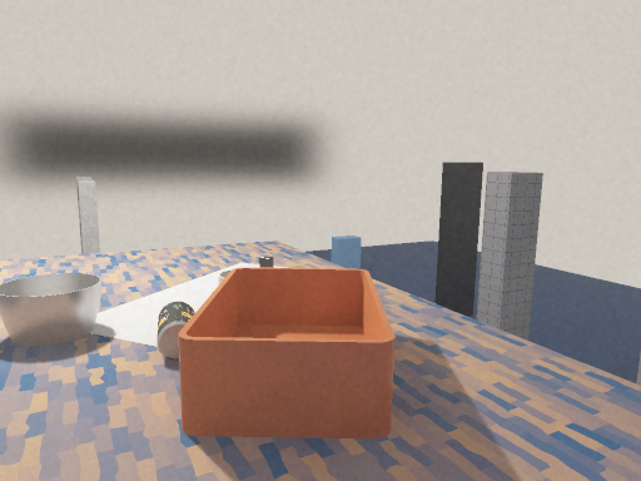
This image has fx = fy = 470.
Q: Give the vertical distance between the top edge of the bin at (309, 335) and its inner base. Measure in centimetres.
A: 11.1 cm
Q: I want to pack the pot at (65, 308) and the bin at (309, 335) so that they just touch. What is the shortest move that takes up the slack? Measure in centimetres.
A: 24.5 cm
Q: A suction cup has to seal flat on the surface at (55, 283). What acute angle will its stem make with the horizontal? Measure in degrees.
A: 7 degrees
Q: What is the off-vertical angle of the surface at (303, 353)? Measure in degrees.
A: 0 degrees
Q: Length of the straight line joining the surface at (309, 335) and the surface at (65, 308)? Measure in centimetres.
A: 42.7 cm
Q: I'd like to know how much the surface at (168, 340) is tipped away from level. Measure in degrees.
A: 90 degrees
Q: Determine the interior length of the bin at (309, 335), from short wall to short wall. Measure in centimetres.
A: 35.7 cm
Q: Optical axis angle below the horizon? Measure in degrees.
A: 10 degrees
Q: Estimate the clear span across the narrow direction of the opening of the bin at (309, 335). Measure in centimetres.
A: 24.0 cm
